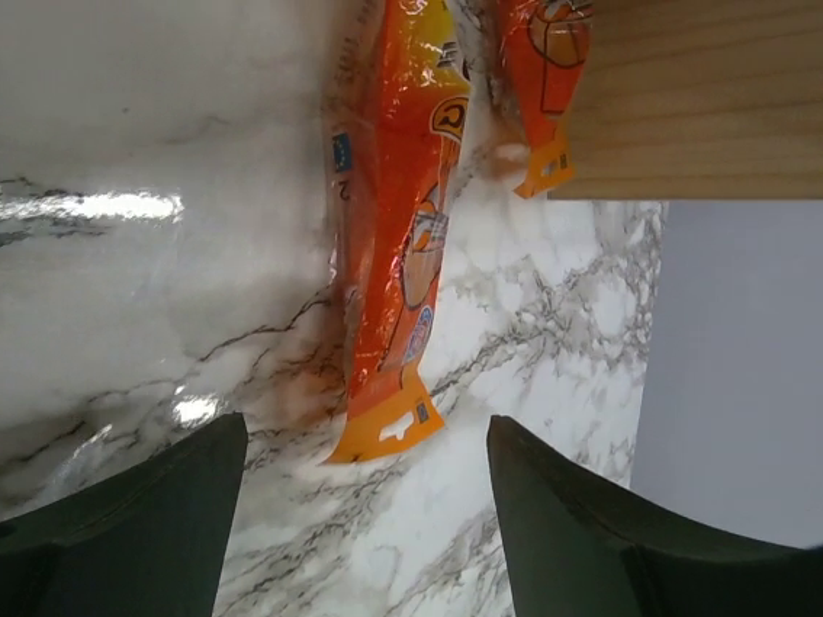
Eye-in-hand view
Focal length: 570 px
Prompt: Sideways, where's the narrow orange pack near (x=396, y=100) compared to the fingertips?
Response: 0.3 inches right

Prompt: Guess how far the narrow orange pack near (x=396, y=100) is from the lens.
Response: roughly 7.0 inches

